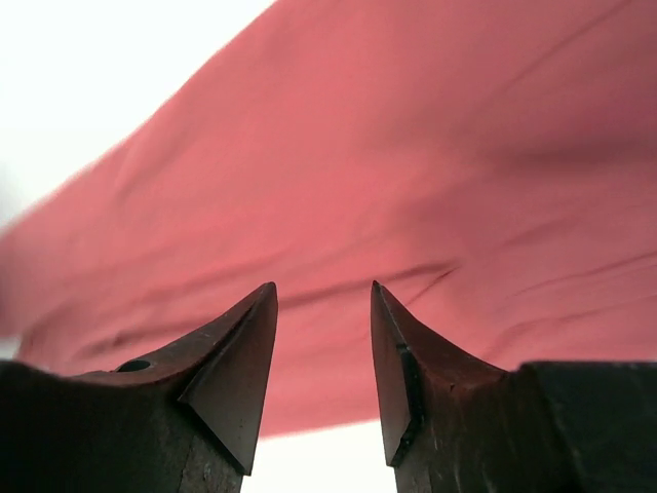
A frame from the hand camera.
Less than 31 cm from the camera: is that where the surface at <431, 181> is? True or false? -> True
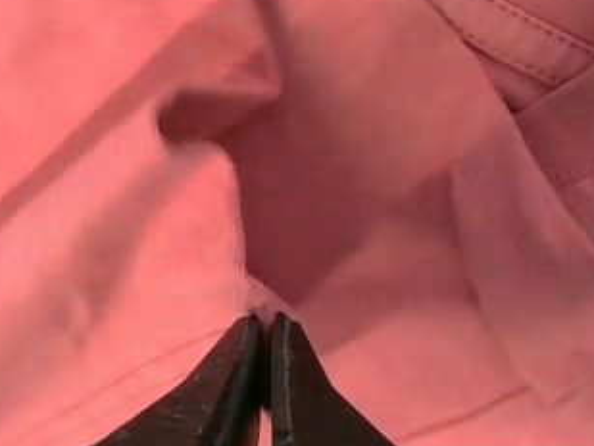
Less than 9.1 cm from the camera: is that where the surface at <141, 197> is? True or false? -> False
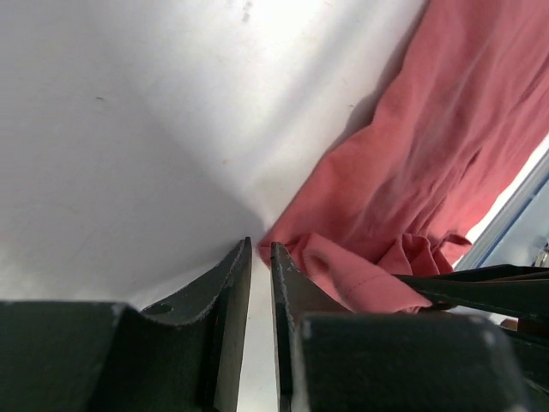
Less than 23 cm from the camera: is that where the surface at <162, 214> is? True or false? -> True
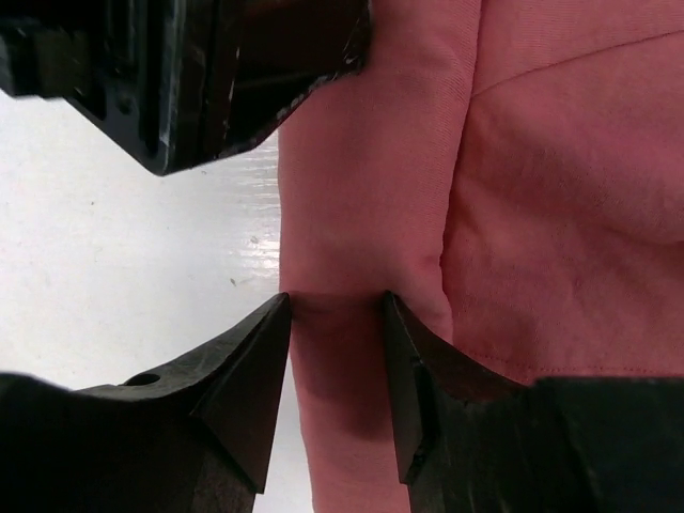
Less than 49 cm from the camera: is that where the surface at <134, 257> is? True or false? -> True
